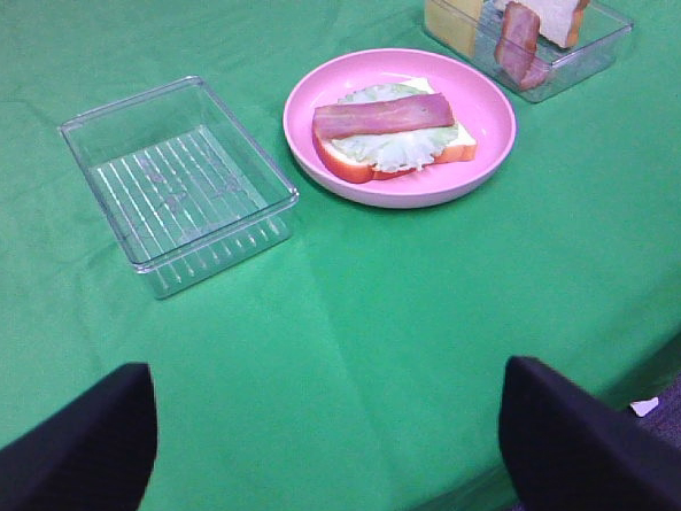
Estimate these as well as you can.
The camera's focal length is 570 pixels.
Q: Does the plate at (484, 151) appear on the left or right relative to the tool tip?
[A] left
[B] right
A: [B]
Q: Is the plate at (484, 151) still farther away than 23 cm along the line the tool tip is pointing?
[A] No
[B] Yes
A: [B]
